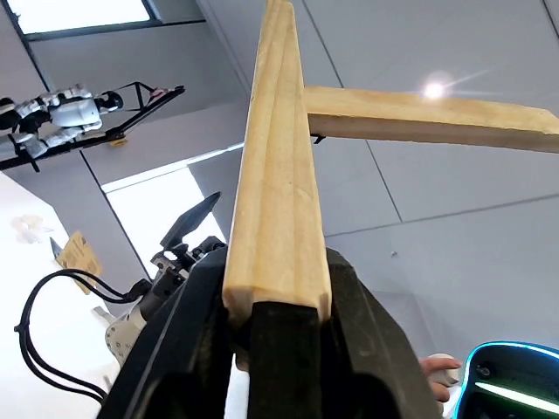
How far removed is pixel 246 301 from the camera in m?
0.062

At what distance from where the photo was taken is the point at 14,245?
64.5 cm

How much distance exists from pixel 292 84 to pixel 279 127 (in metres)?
0.032

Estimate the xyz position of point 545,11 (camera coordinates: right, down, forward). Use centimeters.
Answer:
(112.4, -91.7, 106.9)

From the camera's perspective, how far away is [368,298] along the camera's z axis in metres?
0.067

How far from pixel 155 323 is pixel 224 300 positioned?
0.060 feet

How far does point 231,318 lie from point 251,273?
13mm

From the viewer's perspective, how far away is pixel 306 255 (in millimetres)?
66

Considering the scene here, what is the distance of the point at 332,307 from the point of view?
6.4 cm

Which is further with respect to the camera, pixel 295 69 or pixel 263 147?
pixel 295 69

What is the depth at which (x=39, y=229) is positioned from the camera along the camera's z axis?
875 millimetres

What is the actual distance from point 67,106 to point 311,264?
2.135 meters

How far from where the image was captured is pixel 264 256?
0.212 feet

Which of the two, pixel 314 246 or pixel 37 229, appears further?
pixel 37 229

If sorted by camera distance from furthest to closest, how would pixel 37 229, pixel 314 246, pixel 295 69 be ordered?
pixel 37 229
pixel 295 69
pixel 314 246

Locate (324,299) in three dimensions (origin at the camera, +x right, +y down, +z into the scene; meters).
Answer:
(0.011, 0.017, 0.062)

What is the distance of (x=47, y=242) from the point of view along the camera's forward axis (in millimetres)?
893

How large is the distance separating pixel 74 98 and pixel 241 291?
214.1 centimetres

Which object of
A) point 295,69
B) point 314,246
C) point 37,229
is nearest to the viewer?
point 314,246

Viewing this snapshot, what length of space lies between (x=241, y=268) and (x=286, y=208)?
2.2 centimetres

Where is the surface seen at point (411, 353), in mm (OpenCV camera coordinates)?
(32, 30, 65)

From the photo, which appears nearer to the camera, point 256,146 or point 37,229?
point 256,146

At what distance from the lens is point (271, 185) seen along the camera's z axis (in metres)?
0.079
